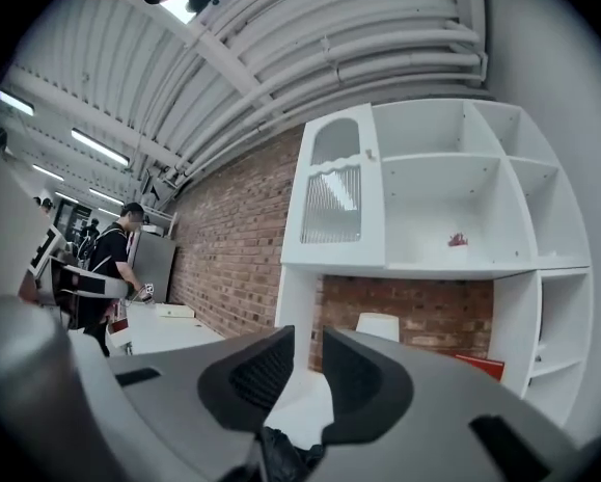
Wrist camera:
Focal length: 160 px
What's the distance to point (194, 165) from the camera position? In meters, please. 1.830 meters
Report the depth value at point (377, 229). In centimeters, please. 35.2 centimeters
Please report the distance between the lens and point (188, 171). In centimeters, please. 196.4 centimeters
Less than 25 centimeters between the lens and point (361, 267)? no
